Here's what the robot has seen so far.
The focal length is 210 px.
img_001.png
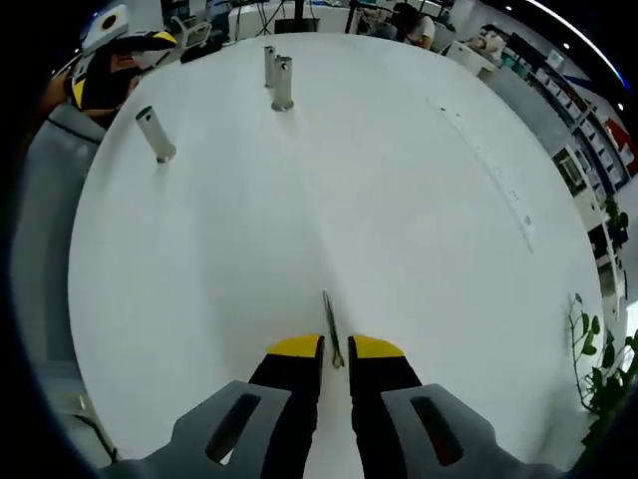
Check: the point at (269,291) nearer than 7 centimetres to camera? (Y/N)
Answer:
N.
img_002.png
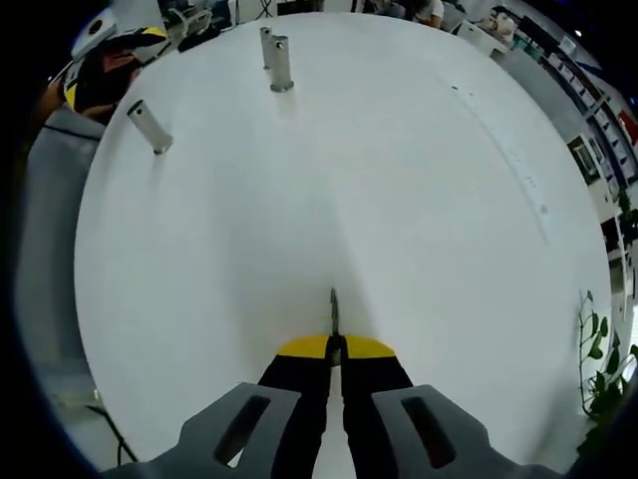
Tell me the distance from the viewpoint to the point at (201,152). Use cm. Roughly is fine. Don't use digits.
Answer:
Fifteen centimetres.
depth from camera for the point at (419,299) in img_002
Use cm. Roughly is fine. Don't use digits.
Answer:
Thirteen centimetres.
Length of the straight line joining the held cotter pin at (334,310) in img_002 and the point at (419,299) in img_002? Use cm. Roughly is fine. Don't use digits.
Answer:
Six centimetres.
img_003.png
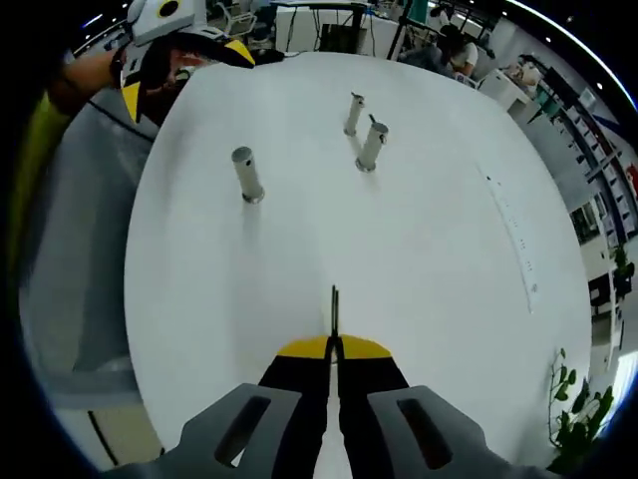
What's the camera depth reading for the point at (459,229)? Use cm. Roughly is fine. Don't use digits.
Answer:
Twenty-four centimetres.
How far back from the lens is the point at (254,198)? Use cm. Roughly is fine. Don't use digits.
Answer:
Twenty-one centimetres.
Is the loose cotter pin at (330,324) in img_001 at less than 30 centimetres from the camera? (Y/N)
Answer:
Y.
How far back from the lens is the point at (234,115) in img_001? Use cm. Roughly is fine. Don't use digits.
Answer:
Nineteen centimetres.
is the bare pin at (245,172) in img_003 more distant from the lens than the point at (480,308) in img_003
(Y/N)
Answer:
N.
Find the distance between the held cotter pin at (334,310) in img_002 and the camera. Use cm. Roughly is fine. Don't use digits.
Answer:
Twelve centimetres.
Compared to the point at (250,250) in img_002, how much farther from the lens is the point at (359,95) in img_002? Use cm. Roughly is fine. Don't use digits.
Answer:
Five centimetres.
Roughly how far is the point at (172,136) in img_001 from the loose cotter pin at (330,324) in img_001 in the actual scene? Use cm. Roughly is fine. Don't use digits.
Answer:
Twenty-six centimetres.
